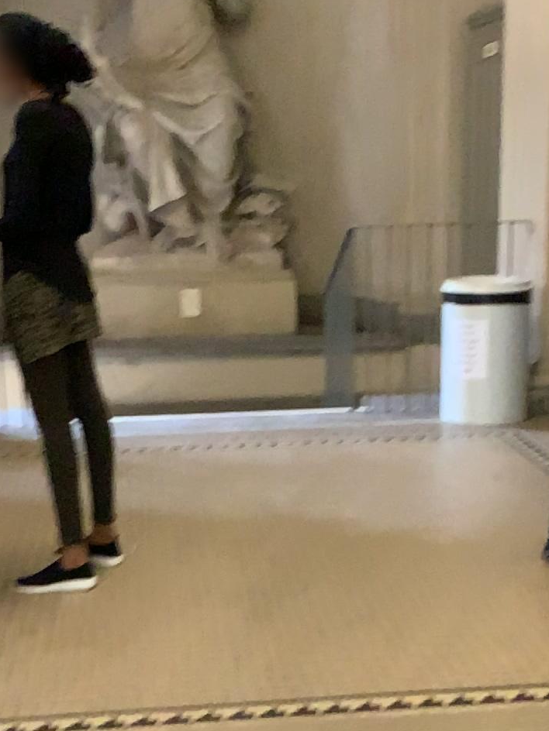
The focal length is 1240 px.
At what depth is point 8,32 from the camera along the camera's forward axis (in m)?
3.76

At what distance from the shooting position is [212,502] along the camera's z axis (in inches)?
195

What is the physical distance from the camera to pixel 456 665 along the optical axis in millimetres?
3343

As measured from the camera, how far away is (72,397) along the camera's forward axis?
3.93 m

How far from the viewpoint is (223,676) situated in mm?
3296

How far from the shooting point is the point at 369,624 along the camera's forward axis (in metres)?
3.65

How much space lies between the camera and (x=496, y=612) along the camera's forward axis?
12.2 feet
